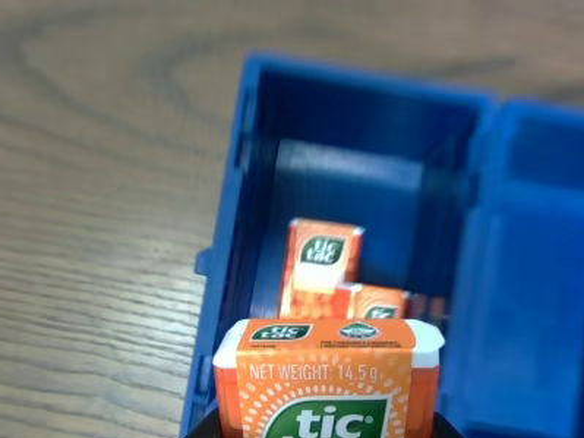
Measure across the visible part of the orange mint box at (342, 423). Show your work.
Actual size ~ 3.2 cm
Opposite edges: (223, 423), (431, 423)
Apparent size = 431 - 223 = 208 px
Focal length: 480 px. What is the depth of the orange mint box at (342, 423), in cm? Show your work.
Depth = focal length * actual size / apparent size = 480 * 3.2 / 208 = 7.4 cm
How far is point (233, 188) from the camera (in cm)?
17.5
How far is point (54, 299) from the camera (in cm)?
25.6
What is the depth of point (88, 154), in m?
0.262
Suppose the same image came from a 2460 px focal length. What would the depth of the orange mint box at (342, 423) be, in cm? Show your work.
Depth = focal length * actual size / apparent size = 2460 * 3.2 / 208 = 37.8 cm
